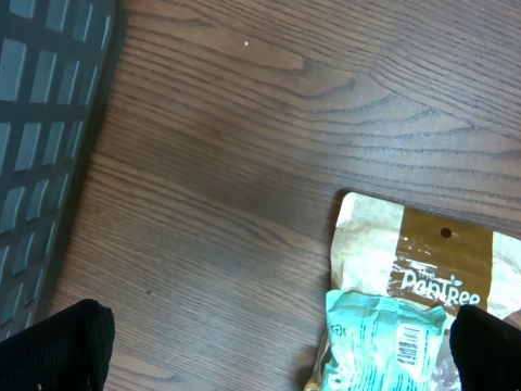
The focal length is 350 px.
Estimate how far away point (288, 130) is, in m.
0.265
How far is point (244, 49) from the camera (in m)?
0.258
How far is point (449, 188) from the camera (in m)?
0.265
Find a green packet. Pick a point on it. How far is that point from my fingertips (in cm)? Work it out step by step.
Where the fingertips would meet: pixel (273, 321), depth ≈ 9.5 cm
Green packet: pixel (385, 332), depth ≈ 23.6 cm
Forward = object depth − fingertip depth = 23.6 − 9.5 = 14.1 cm
Right of the fingertips ≈ 7.4 cm
Down from the fingertips ≈ 5.8 cm
Straight-line distance = √(forward² + right² + down²) = √(14.1² + 7.4² + 5.8²) = 16.9 cm
